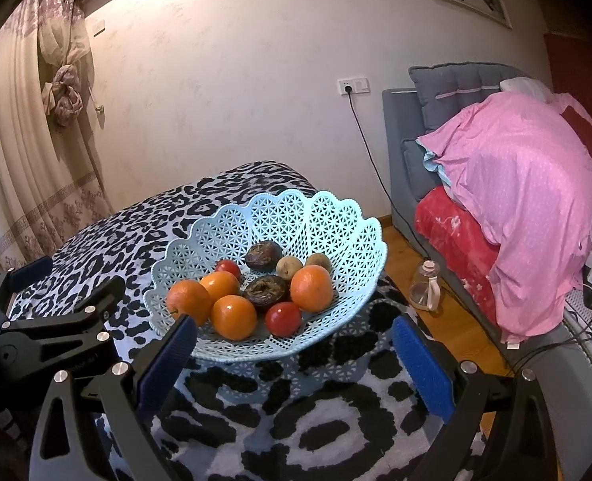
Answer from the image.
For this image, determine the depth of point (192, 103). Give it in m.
about 1.027 m

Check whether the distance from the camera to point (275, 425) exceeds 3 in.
yes

